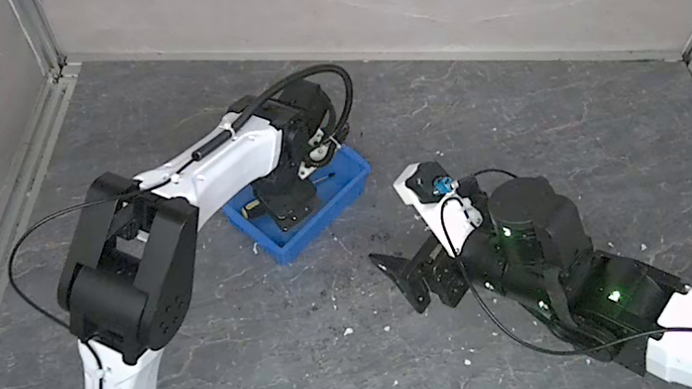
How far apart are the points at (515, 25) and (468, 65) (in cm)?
11.0
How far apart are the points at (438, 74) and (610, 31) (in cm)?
32.8
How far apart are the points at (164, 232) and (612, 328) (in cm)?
36.4
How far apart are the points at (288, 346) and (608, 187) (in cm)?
55.3
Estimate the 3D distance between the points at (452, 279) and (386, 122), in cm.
50.1
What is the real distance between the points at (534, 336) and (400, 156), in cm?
34.1
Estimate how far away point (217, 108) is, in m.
1.16
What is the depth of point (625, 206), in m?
1.04
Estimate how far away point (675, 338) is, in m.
0.51
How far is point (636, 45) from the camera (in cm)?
126.7
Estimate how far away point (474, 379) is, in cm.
87.1
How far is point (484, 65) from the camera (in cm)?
122.6
